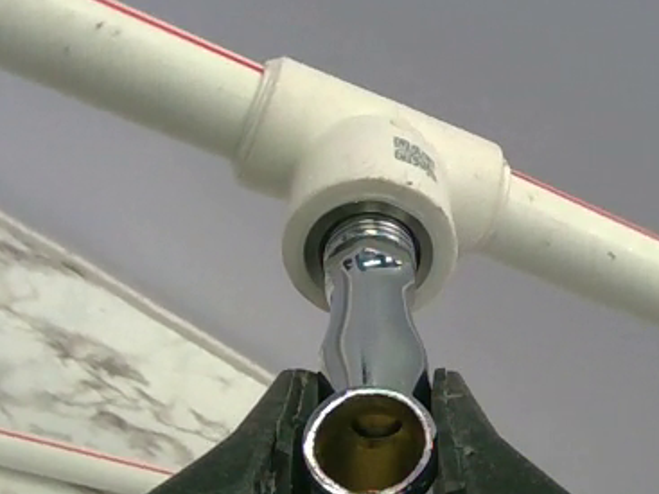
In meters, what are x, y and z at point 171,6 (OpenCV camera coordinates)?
(-0.116, -0.179, 0.604)

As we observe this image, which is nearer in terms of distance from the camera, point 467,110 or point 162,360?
point 467,110

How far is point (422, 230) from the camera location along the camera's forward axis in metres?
0.163

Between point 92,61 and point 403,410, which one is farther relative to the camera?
point 92,61

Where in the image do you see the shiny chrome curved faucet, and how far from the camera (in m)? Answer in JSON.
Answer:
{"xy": [369, 317], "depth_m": 0.142}

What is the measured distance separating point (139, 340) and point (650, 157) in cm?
43.4

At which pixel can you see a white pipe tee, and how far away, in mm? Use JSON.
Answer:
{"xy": [386, 176], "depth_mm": 160}

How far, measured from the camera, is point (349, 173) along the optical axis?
0.162m

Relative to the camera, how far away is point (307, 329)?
0.676 meters

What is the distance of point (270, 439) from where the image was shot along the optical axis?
0.348 ft

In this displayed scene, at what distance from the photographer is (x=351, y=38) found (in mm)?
560

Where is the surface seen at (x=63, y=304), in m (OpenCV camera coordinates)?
(-0.220, 0.049, 0.674)

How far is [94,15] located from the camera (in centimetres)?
17.5

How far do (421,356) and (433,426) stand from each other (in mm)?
24

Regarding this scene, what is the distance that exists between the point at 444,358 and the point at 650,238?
44.0 centimetres

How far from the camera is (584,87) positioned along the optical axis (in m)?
0.512

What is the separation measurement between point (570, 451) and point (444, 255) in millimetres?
523

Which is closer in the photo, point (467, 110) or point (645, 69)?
point (645, 69)

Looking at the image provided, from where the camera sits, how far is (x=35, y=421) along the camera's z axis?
0.567 metres
